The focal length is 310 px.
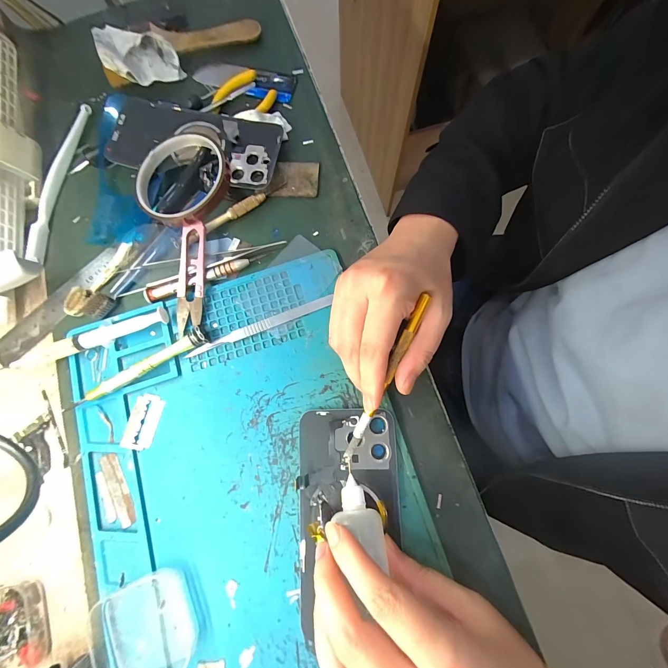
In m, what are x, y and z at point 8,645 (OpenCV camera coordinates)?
(-0.227, 0.217, 0.214)

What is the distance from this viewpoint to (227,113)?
29.9cm

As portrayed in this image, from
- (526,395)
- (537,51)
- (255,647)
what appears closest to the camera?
(255,647)

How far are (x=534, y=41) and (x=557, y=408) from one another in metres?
1.307

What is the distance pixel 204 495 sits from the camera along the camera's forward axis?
0.786ft

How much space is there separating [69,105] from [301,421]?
41.2 cm

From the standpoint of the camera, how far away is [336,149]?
0.999 feet

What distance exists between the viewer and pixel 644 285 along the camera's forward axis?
208 mm

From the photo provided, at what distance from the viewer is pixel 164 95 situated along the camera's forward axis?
30.4 cm

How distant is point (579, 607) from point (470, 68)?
1415mm

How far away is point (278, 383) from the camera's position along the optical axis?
25.6 cm

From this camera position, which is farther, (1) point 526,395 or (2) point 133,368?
(1) point 526,395

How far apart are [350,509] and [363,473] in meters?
0.032

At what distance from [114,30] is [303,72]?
0.196 m

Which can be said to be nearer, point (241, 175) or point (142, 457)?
point (142, 457)

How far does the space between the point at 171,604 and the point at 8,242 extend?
0.327m

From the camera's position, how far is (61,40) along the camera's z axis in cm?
33.5

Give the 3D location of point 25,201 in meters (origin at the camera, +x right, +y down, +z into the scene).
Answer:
(-0.289, -0.124, 0.287)

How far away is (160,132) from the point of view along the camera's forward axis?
296mm

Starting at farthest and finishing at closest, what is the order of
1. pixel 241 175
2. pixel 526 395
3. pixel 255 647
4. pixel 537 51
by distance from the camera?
pixel 537 51 > pixel 526 395 > pixel 241 175 > pixel 255 647

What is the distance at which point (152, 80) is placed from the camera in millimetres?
312

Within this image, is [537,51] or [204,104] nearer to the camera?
[204,104]

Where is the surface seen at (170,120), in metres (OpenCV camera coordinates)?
(-0.159, -0.208, 0.298)
